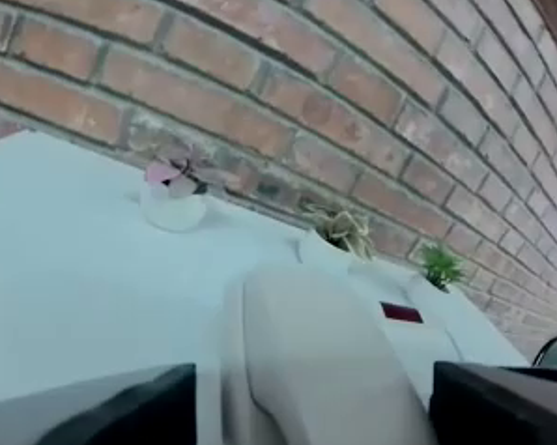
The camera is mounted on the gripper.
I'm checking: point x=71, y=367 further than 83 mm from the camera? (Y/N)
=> Y
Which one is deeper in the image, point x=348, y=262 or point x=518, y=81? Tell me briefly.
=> Point x=518, y=81 lies farther out.
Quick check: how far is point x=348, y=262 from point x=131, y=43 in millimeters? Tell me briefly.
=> Approximately 327 mm.
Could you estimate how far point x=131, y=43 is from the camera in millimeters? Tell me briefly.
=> I'd say 263 mm.
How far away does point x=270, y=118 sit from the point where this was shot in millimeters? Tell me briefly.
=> Estimated at 327 mm.
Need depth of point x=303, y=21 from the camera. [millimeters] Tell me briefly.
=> It's roughly 281 mm from the lens.
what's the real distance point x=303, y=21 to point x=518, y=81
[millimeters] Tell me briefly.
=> Looks like 383 mm.
